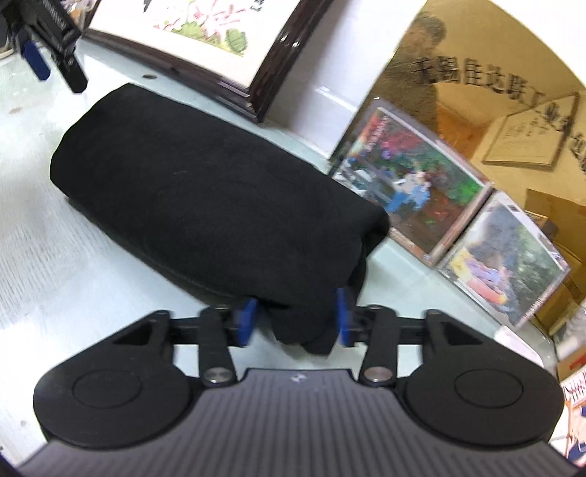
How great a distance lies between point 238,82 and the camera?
0.43 meters

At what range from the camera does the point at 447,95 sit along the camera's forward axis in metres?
0.33

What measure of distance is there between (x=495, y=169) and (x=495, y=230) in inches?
4.21

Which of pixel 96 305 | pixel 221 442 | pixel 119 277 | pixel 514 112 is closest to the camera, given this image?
pixel 221 442

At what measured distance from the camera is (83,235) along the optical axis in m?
0.17

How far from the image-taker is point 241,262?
16.3 cm

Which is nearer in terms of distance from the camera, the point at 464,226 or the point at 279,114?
the point at 464,226

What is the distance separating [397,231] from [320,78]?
0.31 meters

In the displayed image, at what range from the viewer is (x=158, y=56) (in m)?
0.46

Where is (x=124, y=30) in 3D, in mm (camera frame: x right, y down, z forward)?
(-484, -559, 478)

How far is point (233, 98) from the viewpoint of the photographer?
433 millimetres

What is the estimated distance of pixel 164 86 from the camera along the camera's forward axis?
17.51 inches

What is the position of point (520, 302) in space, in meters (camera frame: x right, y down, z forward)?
(0.343, 0.110, 0.307)

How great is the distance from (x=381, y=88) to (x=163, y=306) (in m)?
0.40

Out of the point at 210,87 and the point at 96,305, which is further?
the point at 210,87

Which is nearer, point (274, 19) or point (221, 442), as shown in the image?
point (221, 442)

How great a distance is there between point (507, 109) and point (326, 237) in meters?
0.37

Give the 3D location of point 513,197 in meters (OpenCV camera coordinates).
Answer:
(0.346, -0.055, 0.335)

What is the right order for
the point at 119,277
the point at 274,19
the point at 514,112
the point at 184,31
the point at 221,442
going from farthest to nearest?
the point at 184,31 > the point at 274,19 > the point at 514,112 > the point at 119,277 > the point at 221,442

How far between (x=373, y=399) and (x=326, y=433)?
1.4 cm

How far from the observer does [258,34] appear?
38.9cm

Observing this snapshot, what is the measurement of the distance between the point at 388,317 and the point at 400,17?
479 mm

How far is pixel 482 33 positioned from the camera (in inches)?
10.26
